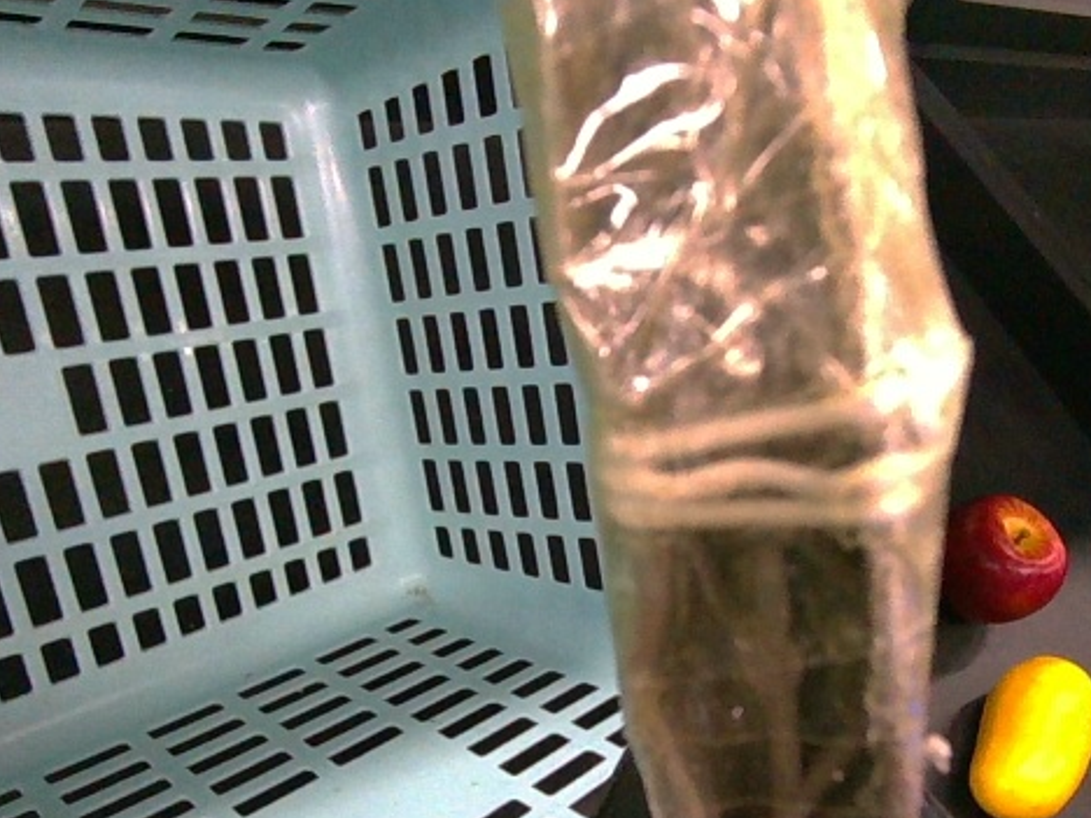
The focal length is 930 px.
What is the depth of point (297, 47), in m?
0.29
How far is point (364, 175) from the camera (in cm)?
31.6
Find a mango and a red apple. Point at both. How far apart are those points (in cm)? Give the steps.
Mango: at (1033, 739), depth ≈ 52.5 cm
Red apple: at (1005, 558), depth ≈ 57.1 cm
Offset across the image ≈ 10.1 cm
Depth offset = 57.1 - 52.5 = 4.6 cm
Straight-line distance = √(offset across the image² + depth offset²) = √(10.1² + 4.6²) = 11.1 cm
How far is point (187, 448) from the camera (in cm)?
30.5
